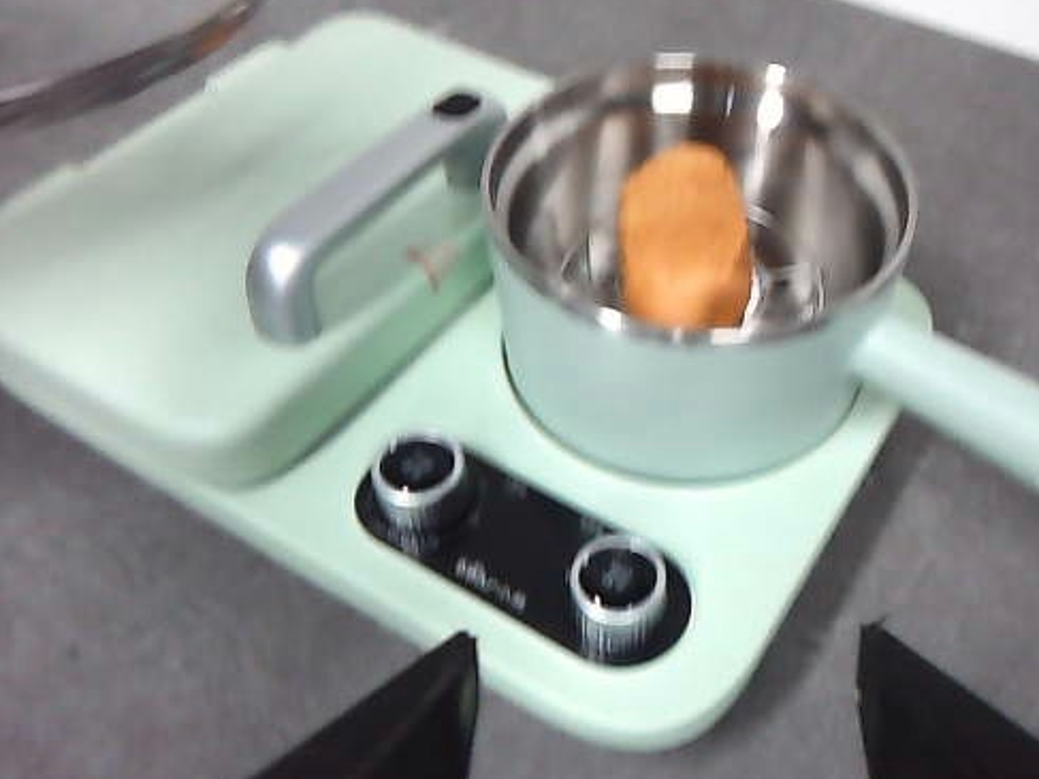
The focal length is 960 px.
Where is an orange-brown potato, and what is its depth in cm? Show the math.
Position in the image: (681, 208)
Endpoints: (619, 235), (747, 235)
Span in pixels = 747 - 619 = 128 px
Actual span ≈ 4.6 cm
Distance = focal length × actual span / span in pixels = 960 × 4.6 / 128 = 34.5 cm
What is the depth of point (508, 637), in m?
0.33
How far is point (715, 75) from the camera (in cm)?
38.7
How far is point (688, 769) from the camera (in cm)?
36.1
